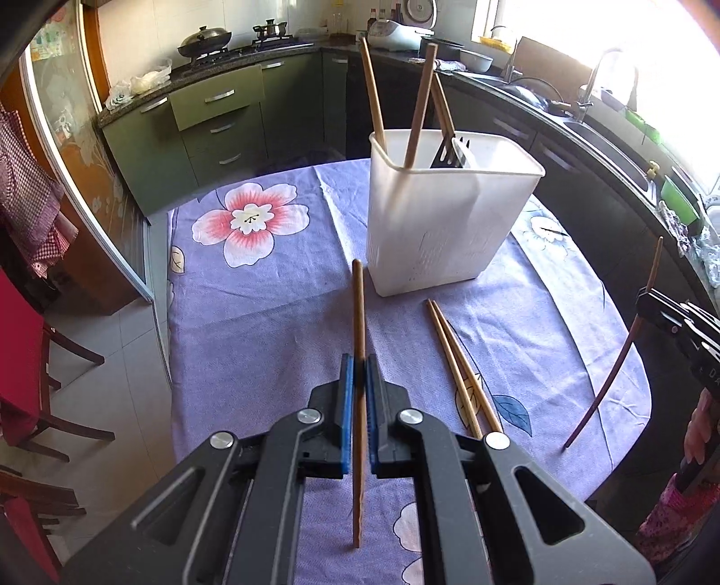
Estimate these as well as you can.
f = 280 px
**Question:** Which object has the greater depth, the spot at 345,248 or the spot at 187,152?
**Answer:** the spot at 187,152

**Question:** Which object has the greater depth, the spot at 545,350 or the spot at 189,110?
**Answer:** the spot at 189,110

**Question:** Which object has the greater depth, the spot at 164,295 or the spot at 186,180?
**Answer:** the spot at 186,180

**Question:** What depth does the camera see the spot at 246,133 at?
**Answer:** about 51.3 inches

